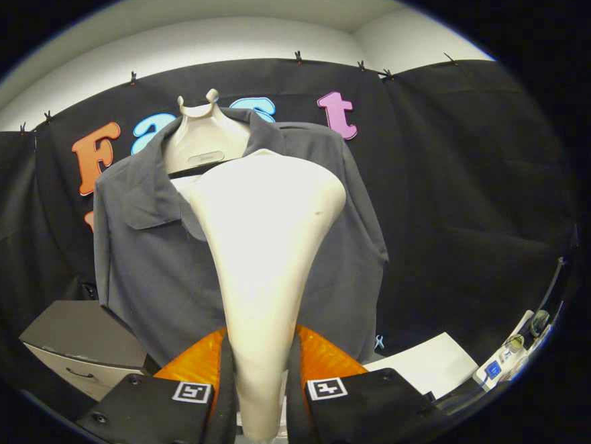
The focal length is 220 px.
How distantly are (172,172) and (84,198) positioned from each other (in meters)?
1.02

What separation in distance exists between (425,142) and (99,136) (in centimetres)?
177.1

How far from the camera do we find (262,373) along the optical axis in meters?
0.09

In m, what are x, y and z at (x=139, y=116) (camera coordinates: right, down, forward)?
(-0.732, -0.623, 0.726)

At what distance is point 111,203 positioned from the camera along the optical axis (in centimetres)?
25.1

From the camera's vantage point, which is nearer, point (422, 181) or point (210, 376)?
point (210, 376)

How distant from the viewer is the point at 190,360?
72 millimetres

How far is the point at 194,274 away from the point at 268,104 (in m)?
0.99

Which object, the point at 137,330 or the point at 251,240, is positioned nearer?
the point at 251,240

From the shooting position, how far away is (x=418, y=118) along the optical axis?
98.0 centimetres

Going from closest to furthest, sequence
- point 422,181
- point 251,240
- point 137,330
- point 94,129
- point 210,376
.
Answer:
point 210,376
point 251,240
point 137,330
point 94,129
point 422,181

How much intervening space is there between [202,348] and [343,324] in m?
0.31

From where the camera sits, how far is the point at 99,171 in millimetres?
714

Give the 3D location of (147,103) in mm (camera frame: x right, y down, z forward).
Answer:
(-692, -707, 720)

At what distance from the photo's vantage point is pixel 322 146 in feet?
1.07

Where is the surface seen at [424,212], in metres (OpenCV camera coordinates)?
(0.759, -0.070, 1.094)

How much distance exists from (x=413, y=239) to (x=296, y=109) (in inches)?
41.20

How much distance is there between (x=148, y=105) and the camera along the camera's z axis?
0.73 metres

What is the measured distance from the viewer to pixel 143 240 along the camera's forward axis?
0.26 m

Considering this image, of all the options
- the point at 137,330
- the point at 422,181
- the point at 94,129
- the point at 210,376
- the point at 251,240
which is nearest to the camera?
the point at 210,376

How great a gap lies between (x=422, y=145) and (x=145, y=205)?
1.33m

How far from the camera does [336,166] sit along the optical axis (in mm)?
331

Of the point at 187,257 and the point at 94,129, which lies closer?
the point at 187,257
